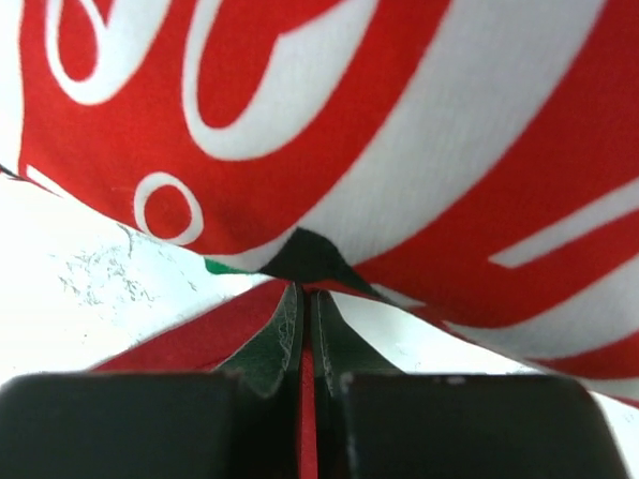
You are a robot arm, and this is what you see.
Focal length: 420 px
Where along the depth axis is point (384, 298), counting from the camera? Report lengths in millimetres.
~53 mm

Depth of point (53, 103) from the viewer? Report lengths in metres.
~0.061 m

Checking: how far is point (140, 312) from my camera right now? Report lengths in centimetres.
~16.5 cm

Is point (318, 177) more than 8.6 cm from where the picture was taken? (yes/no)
no

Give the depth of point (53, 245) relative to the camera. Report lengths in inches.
~6.4 in

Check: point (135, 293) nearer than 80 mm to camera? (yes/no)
no

